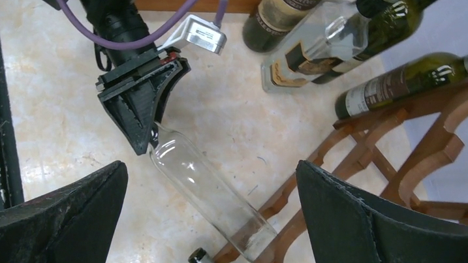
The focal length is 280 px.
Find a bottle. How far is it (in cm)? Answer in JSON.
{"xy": [437, 70], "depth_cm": 37.3}
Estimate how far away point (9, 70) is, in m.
0.411
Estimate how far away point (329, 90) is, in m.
0.560
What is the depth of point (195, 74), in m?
0.489
